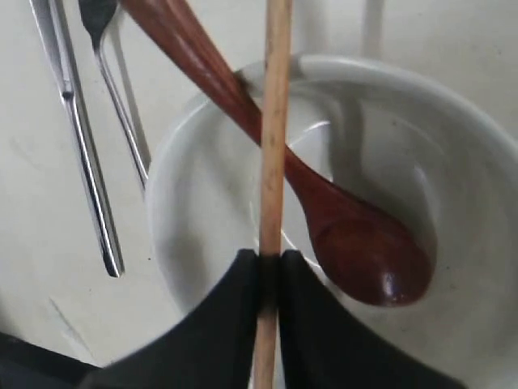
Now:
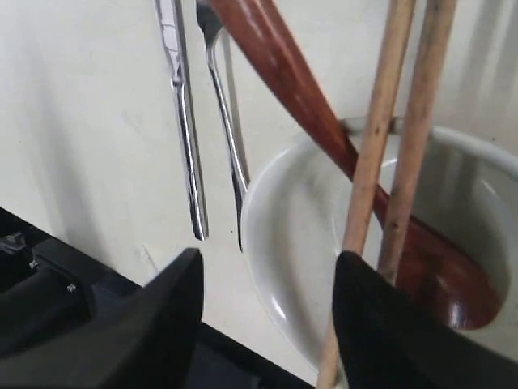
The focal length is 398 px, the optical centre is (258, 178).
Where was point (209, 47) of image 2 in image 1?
[97, 49]
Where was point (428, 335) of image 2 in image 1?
on the gripper
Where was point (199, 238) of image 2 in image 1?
[113, 275]
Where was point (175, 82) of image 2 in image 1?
[65, 94]
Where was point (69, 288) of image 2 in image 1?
out of view
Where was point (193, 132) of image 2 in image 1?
[90, 145]
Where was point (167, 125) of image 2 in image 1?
[62, 146]
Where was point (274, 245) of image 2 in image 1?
[189, 246]
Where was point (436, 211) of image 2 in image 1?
[353, 181]
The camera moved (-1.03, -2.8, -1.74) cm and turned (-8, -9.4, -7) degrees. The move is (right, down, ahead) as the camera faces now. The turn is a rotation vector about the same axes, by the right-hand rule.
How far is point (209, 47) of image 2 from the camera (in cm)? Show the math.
Match in image 1: (97, 49)
Lens distortion: small
Without the rotation = (97, 49) rotated by (8, 9.4, 7) degrees = (182, -23)
Disparity in y = -23 − 47 = -70 px
Pixels from centre = -23 − 178 = -201 px
Depth = (focal length × move down − pixels from centre × move ahead) ÷ disparity = (398 × (-2.8) − (-201) × (-1.74)) ÷ (-70) = (-1114.4 − 349.74) ÷ (-70) = -1464.14 ÷ (-70) = 20.9 cm
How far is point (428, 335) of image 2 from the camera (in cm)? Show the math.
Match in image 1: it moves with the camera, so can't triangulate
Estimated depth ≈ 7.3 cm
